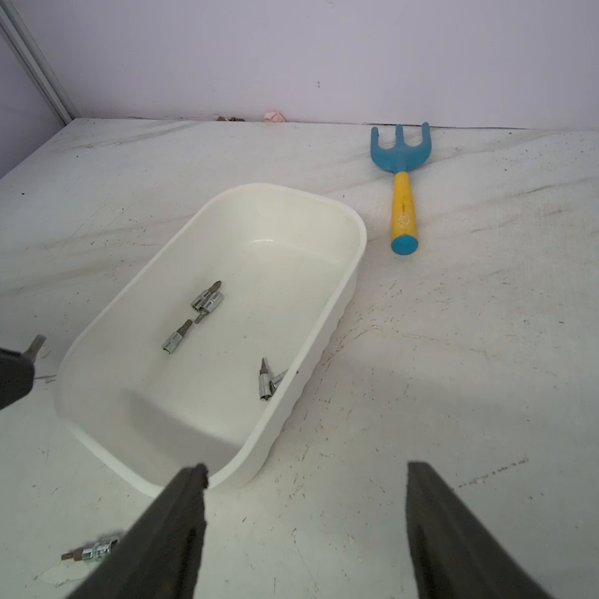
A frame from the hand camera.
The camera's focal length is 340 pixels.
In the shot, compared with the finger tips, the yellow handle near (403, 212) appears higher.
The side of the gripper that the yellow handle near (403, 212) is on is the right.
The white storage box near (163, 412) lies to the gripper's left.
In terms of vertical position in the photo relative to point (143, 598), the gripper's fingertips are further up.
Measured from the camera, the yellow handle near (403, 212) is 34 centimetres away.
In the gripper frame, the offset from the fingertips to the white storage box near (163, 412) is 11 centimetres left, 12 centimetres down and 14 centimetres forward.
